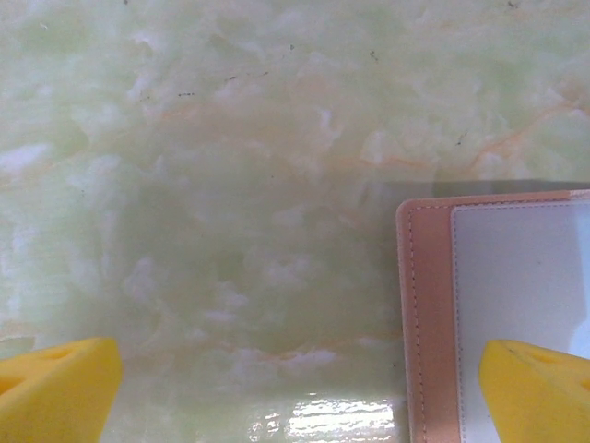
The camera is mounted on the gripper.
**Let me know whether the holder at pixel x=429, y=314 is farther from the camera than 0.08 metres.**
yes

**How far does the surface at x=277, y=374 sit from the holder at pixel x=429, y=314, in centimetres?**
5.5 centimetres

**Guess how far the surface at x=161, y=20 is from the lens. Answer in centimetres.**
12.8 centimetres

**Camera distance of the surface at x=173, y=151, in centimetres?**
12.6 centimetres

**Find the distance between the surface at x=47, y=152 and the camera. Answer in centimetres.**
12.6 centimetres

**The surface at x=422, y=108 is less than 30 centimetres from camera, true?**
yes

